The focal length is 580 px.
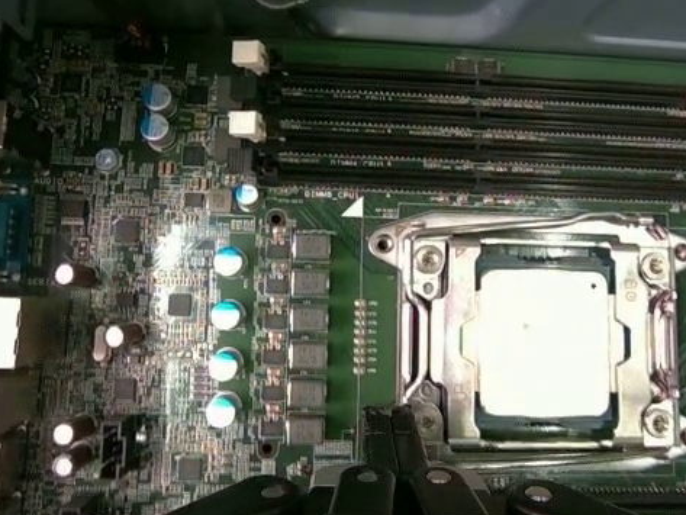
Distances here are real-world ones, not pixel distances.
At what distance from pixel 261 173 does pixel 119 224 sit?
4.6cm

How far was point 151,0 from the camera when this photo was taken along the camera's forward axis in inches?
6.29

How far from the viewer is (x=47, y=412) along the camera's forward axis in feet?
0.546

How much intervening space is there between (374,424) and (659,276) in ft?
0.319

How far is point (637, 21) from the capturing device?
16.3cm

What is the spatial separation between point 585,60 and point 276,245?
4.55 inches

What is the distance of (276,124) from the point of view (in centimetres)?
17.1

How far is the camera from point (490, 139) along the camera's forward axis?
0.577 ft

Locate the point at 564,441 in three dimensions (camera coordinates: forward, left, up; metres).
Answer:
(0.168, -0.065, -0.054)

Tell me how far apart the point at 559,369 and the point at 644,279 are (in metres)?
0.039

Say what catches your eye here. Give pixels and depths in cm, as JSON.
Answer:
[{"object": "cpu", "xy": [544, 343], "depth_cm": 16.7}]

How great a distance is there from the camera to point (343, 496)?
103 mm

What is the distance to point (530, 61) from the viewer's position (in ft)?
0.592

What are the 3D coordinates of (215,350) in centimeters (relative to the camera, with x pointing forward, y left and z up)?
(17.0, 3.7, -2.7)

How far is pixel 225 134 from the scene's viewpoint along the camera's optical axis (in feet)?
0.564
